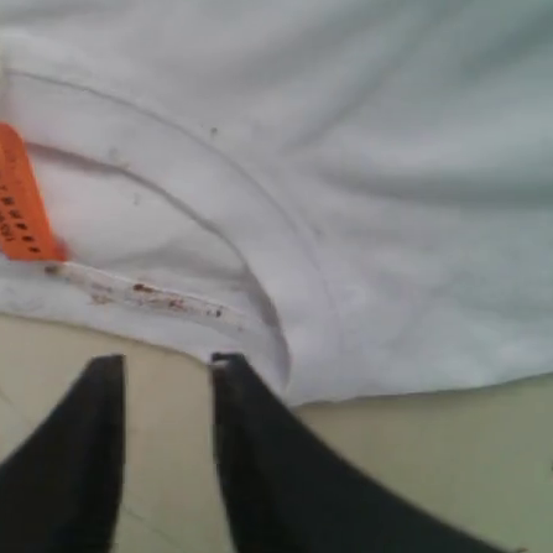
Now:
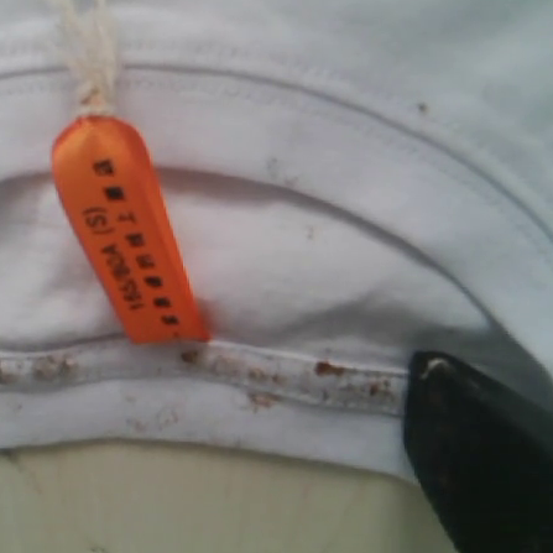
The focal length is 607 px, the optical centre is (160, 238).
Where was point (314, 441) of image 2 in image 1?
[133, 327]
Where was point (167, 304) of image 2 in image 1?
[32, 240]
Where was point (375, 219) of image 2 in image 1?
[178, 198]
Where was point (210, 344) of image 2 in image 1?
[66, 264]
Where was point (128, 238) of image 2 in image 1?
[2, 199]
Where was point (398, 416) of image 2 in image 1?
[188, 318]
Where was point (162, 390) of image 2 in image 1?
[32, 287]
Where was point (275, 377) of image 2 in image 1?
[109, 289]
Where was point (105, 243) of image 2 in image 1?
out of view
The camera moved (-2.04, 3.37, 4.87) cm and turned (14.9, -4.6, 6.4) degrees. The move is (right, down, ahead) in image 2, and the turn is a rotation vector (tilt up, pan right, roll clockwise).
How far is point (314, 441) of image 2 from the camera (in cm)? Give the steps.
Same point in image 1: (133, 327)
Lens distortion: small
Corrected for the turn = (133, 327) rotated by (-14.9, 4.6, -6.4) degrees = (202, 498)
Shift in x = 202 − 314 = -112 px
Pixels from centre = 202 − 160 = 42 px
Depth = (focal length × move right − pixels from centre × move ahead) ÷ shift = (607 × (-2.04) − 42 × 4.87) ÷ (-112) = (-1238.28 − 204.54) ÷ (-112) = -1442.82 ÷ (-112) = 12.9 cm
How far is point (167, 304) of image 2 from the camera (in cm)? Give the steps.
Same point in image 1: (32, 240)
Lens distortion: small
Corrected for the turn = (32, 240) rotated by (-14.9, 4.6, -6.4) degrees = (88, 412)
Shift in y = 412 − 304 = 108 px
Pixels from centre = 412 − 238 = 174 px
Depth = (focal length × move down − pixels from centre × move ahead) ÷ shift = (607 × 3.37 − 174 × 4.87) ÷ 108 = (2045.59 − 847.38) ÷ 108 = 1198.21 ÷ 108 = 11.1 cm
